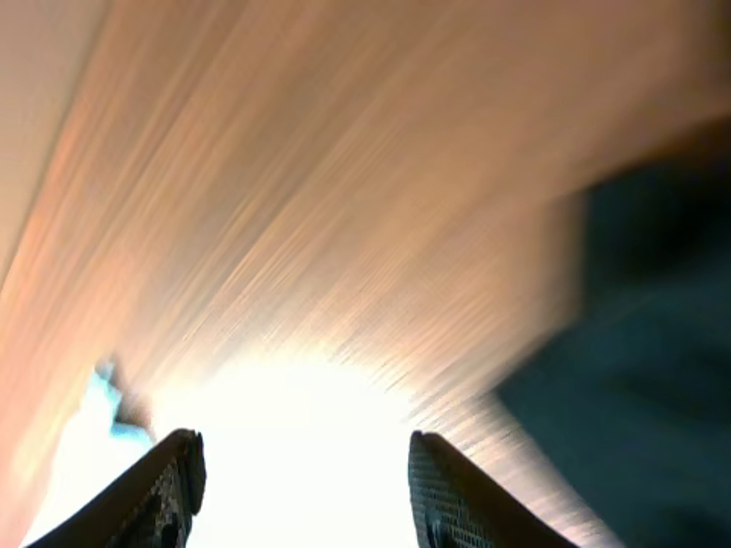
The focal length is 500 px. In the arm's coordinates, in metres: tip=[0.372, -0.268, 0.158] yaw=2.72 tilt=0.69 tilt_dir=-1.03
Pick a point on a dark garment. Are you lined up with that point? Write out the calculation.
Dark garment: at (651, 398)
Going straight down, the gripper lands at: (505, 333)
Error right in the picture ~ 0.057 m
Error up in the picture ~ -0.020 m
Picture right, in the arm's axes = (cos(yaw), sin(yaw)) = (cos(2.72), sin(2.72)) = (-0.912, 0.409)
Picture up, in the arm's axes = (-sin(yaw), cos(yaw)) = (-0.409, -0.912)
Move = error right * picture right + error up * picture up = 0.057 * (-0.912, 0.409) + (-0.020) * (-0.409, -0.912) = (-0.044, 0.042) m
New position = tip + move = (0.372, -0.268) + (-0.044, 0.042) = (0.328, -0.226) m
Length of the move = sqrt((-0.044)**2 + 0.042**2) = 0.061 m
Lined up (within 0.02 m)? 0.061 >= 0.02, so no
